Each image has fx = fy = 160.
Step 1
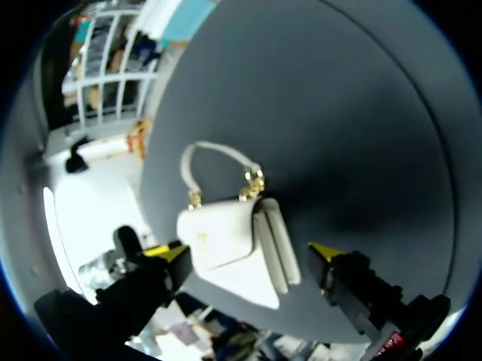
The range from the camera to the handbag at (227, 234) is 17.5 cm.
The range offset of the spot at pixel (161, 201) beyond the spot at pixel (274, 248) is 32.2 cm.
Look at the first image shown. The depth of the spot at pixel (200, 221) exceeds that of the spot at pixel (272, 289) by 6.1 cm.
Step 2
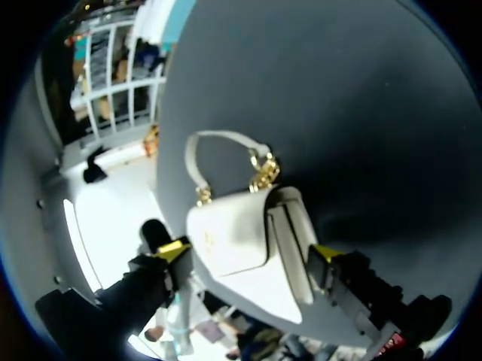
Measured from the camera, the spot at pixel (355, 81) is 7.2 cm away.
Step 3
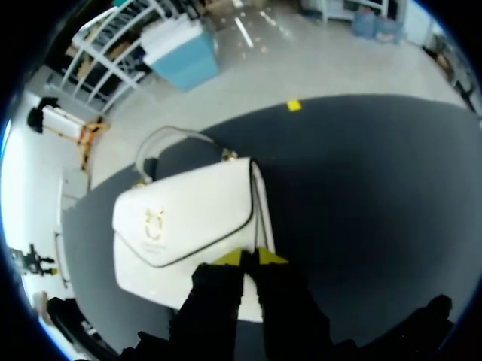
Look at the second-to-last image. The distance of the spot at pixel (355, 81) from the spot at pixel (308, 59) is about 4.0 cm.
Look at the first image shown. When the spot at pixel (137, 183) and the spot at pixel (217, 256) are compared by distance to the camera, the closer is the spot at pixel (217, 256).
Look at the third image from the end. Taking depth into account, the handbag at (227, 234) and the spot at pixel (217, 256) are 4.9 cm apart.
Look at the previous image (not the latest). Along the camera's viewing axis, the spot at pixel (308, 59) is 8.7 cm out.
